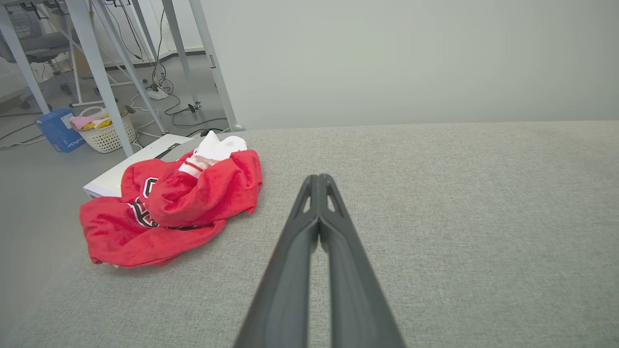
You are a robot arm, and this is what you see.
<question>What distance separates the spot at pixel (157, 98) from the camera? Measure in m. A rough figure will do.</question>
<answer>Around 1.73 m.</answer>
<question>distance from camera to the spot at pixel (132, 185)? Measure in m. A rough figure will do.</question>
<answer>Maybe 0.31 m.</answer>
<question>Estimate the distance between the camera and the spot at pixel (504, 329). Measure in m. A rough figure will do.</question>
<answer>Estimated at 0.18 m.</answer>
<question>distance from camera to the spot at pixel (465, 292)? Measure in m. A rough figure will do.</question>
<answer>Around 0.20 m.</answer>
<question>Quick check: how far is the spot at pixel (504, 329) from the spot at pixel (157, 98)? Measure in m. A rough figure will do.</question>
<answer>It's about 2.11 m.</answer>
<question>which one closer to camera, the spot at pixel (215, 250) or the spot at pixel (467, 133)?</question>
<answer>The spot at pixel (215, 250), by the look of it.</answer>
